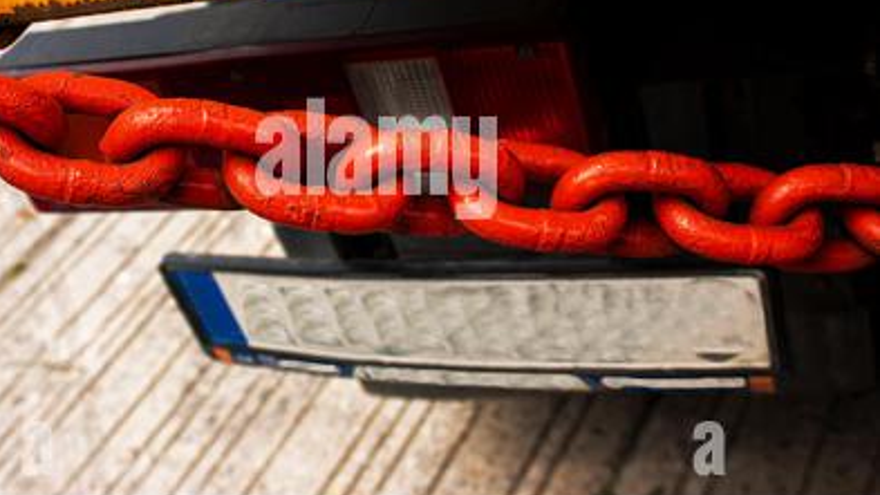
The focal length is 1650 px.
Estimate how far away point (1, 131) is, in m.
1.153
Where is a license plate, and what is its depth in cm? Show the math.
Position in the image: (482, 325)
Endpoints: (178, 299), (769, 339)
Size in the image = sqrt((769 - 178)^2 + (339 - 299)^2) = 592 px
Real size ≈ 51.0 cm
Depth = focal length * real size / size in the image = 1650 * 51.0 / 592 = 142.1 cm
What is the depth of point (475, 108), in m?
1.297
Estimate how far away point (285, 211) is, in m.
1.148
